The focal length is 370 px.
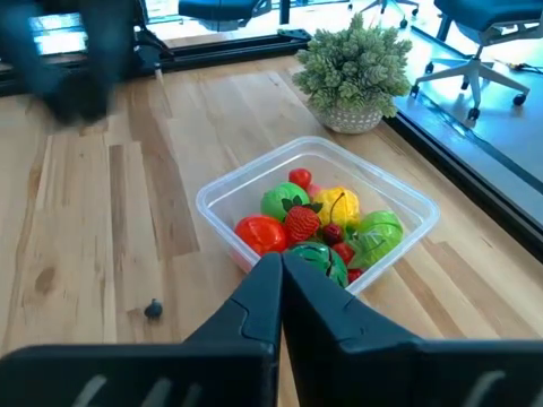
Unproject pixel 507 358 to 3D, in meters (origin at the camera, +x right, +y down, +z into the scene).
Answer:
(0.023, 0.015, 0.037)

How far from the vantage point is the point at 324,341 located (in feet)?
0.211

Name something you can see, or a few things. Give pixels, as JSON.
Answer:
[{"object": "clear tupperware", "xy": [316, 221]}]

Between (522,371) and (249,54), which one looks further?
(249,54)

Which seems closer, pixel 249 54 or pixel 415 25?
pixel 249 54

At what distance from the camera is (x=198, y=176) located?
0.467m

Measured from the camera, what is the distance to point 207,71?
0.703 metres

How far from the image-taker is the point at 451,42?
11.238 feet

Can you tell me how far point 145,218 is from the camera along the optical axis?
1.343 ft

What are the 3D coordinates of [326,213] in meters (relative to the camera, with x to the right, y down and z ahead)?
(0.054, 0.010, 0.374)

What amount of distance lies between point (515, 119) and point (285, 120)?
98.76 inches

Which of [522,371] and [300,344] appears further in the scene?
[300,344]

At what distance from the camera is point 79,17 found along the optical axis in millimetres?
192

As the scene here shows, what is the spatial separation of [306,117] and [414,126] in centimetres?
15.8

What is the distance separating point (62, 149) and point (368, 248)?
434mm

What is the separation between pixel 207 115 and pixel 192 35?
0.331 meters

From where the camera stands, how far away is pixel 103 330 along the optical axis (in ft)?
1.017

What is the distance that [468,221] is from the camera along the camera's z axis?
42.3cm
